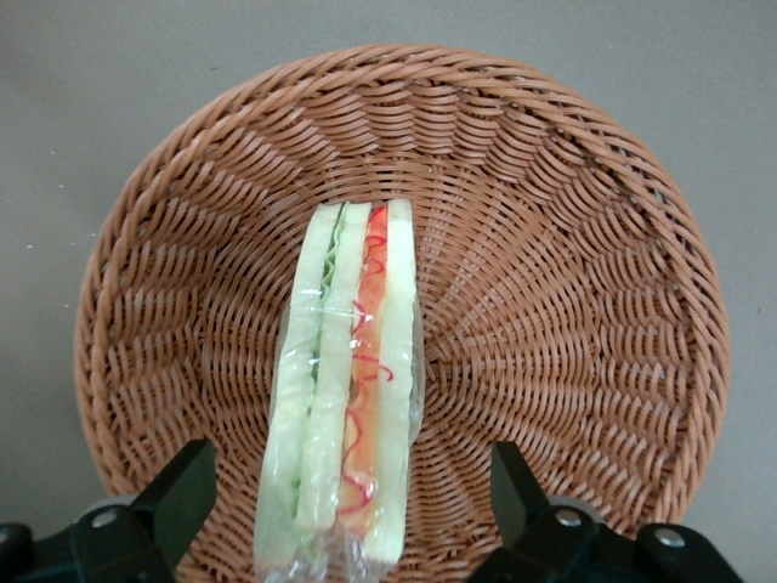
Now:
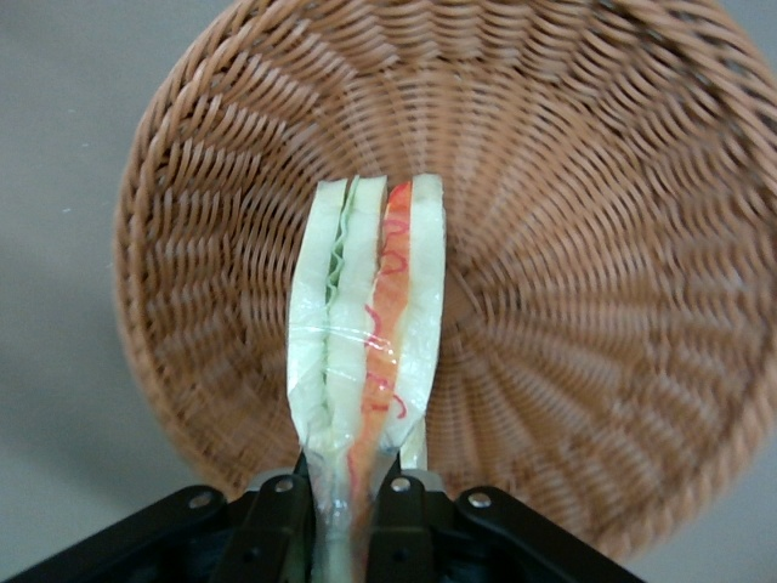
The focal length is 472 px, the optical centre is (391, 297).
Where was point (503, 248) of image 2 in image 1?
[459, 323]
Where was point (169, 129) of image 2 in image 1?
[158, 187]
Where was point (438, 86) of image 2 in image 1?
[412, 174]
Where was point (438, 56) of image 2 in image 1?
[414, 149]
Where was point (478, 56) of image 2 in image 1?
[450, 153]
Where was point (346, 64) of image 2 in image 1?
[331, 147]
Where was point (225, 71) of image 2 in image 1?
[220, 142]
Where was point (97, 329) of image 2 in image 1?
[41, 370]
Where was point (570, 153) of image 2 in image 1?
[523, 245]
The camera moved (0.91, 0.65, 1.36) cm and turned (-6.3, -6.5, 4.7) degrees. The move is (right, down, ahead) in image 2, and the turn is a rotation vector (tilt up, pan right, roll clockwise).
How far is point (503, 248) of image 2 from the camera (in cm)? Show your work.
Same point in image 1: (459, 323)
Lens distortion: small
Corrected for the turn = (459, 323) rotated by (6.3, 6.5, -4.7) degrees = (515, 263)
Parallax in y = 263 - 248 = 15 px
Pixels from centre = 263 - 297 = -34 px
Depth = (focal length * move down - pixels from centre * move ahead) / parallax = (472 * 0.65 - (-34) * 1.36) / 15 = (306.8 - (-46.24)) / 15 = 353.04 / 15 = 23.5 cm
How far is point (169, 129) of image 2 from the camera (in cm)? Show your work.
Same point in image 1: (158, 187)
Lens distortion: small
Corrected for the turn = (158, 187) rotated by (6.3, 6.5, -4.7) degrees = (206, 155)
Parallax in x = 206 - 169 = 37 px
Pixels from centre = 206 - 391 = -185 px
Depth = (focal length * move right - pixels from centre * move ahead) / parallax = (472 * 0.91 - (-185) * 1.36) / 37 = (429.52 - (-251.6)) / 37 = 681.12 / 37 = 18.4 cm
